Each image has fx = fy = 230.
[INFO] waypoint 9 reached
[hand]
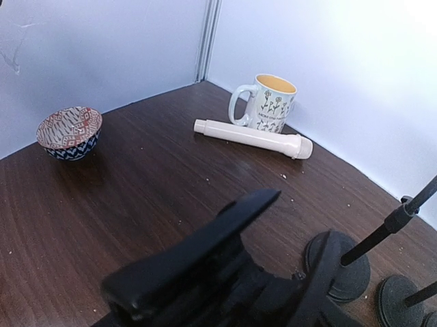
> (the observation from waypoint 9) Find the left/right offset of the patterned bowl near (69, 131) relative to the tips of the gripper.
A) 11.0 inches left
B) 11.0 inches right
A) 11.0 inches left
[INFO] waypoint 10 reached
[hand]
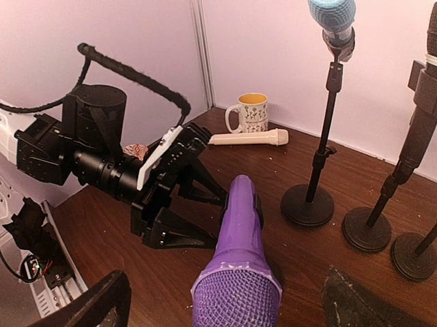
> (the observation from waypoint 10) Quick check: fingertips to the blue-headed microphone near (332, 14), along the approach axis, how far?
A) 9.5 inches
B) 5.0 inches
B) 5.0 inches
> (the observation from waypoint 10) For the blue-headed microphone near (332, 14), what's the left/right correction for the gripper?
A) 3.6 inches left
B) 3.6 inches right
B) 3.6 inches right
